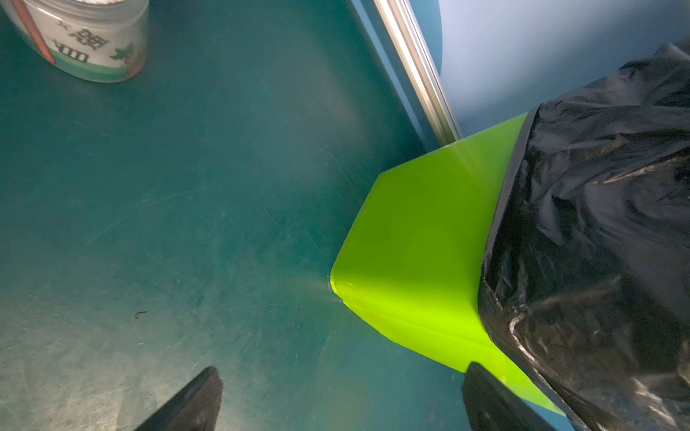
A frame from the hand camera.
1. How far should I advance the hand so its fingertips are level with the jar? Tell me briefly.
Around 14.0 cm to go.
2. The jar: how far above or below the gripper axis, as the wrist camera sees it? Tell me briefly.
A correction of 12.8 cm up.
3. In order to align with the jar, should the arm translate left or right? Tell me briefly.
Left, I think.
